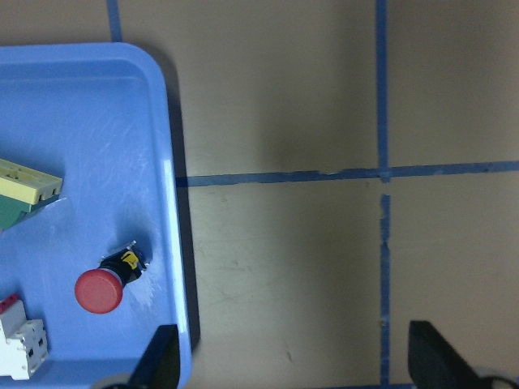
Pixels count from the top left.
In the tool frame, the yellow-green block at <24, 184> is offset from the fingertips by 21 cm to the left, 5 cm up and 16 cm forward.
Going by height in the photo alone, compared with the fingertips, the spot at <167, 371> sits lower.
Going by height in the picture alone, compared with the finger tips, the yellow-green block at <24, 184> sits higher.
